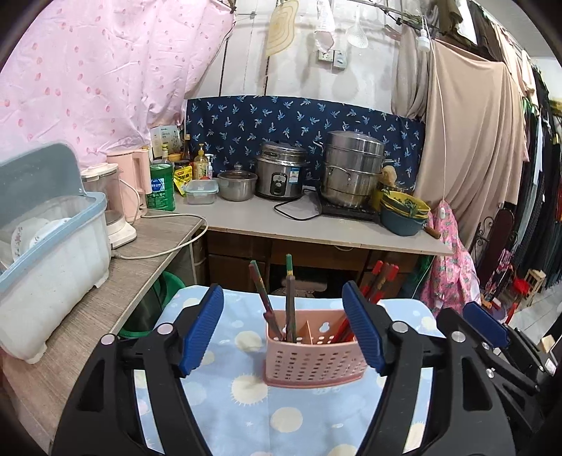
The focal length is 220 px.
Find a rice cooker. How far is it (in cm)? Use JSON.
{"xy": [281, 162], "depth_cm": 94.1}
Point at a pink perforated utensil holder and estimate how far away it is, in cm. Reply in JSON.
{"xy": [309, 363], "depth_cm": 26.2}
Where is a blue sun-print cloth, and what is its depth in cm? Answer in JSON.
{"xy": [231, 395], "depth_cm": 27.1}
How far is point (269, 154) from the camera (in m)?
0.945
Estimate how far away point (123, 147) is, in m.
0.663
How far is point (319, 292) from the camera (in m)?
1.282
